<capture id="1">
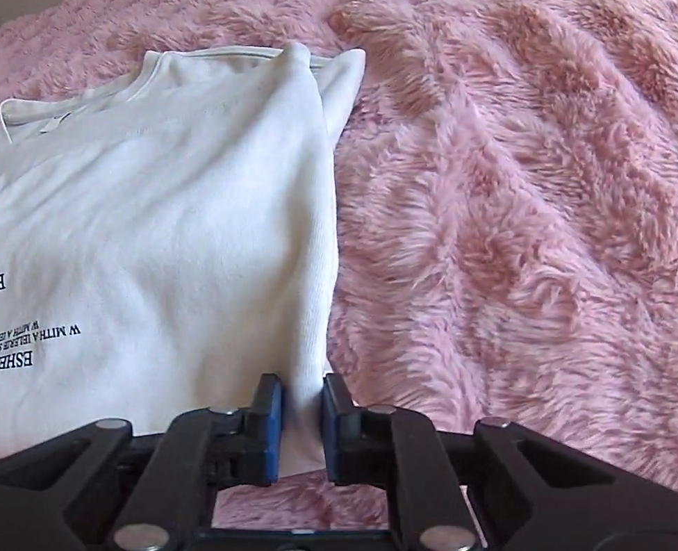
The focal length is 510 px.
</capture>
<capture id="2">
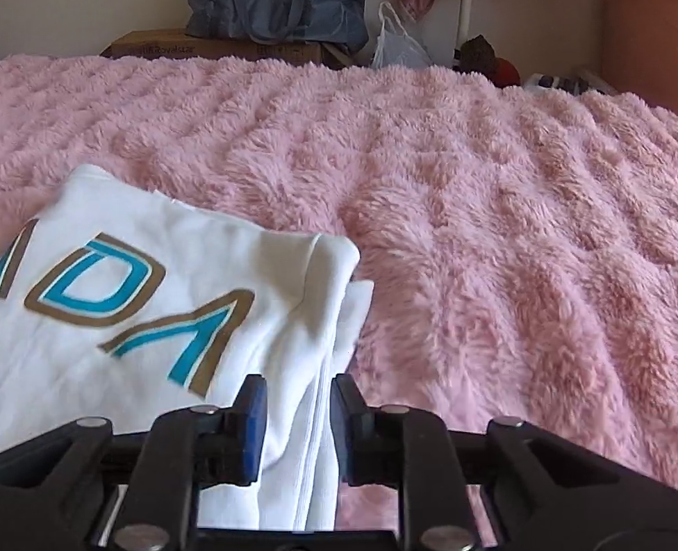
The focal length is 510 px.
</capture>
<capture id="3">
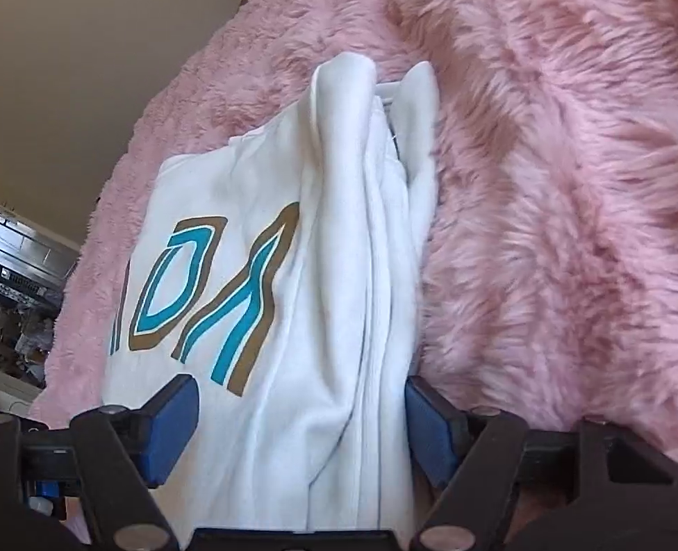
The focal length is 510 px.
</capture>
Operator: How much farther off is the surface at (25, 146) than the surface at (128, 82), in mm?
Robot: 379 mm
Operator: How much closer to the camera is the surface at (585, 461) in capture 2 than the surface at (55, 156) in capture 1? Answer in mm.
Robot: 230 mm
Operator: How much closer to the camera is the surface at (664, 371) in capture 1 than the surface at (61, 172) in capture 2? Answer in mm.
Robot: 292 mm
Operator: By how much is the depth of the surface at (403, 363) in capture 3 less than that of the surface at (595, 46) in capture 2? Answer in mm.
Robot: 1214 mm
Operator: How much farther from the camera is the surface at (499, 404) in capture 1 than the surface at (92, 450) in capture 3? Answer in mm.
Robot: 84 mm
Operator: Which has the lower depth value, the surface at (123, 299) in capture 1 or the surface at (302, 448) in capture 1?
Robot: the surface at (302, 448) in capture 1
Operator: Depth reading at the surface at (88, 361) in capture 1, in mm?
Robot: 185 mm
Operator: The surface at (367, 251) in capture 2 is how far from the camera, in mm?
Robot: 363 mm
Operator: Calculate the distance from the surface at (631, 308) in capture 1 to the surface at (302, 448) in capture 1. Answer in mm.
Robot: 127 mm
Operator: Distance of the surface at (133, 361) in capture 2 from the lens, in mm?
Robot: 233 mm
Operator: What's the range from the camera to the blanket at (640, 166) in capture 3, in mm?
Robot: 116 mm
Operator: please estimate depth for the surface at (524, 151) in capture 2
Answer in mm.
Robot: 535 mm
